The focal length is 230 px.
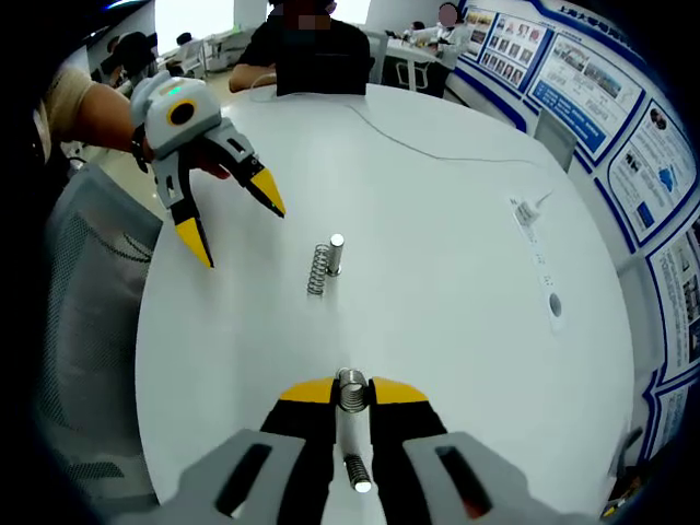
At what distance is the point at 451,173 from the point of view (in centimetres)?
35.5

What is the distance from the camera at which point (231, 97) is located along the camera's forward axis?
0.420 meters

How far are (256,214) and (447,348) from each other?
0.268 metres

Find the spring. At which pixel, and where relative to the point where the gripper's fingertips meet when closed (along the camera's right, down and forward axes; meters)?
(350, 389), offset (-0.006, 0.001, -0.016)

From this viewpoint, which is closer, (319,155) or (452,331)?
(452,331)

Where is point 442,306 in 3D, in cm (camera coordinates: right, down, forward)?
(9.8, 4.1, 24.0)

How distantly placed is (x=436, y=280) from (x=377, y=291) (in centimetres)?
7.3

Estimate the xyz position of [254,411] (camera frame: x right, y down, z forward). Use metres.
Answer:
(-0.091, 0.129, 0.167)

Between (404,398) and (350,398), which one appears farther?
(350,398)

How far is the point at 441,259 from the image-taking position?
0.267m

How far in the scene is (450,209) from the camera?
12.24 inches

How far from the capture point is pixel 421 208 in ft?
0.989

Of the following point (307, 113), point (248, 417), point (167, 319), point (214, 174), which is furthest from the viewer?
point (307, 113)

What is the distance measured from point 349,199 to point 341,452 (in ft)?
0.941

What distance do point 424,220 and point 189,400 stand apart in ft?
1.145

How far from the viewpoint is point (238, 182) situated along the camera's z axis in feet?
0.639

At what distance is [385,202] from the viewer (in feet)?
0.967

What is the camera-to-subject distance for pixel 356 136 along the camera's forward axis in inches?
14.27
